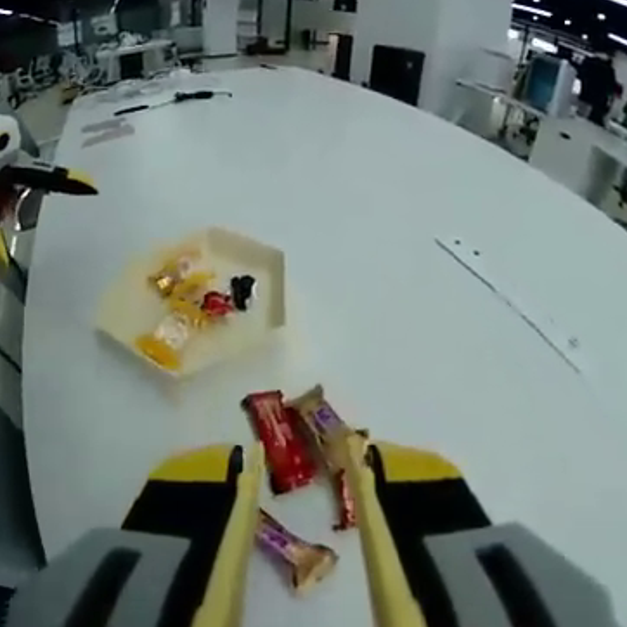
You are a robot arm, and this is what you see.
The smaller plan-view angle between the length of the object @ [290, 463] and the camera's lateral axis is 68°.
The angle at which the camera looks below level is 46°.
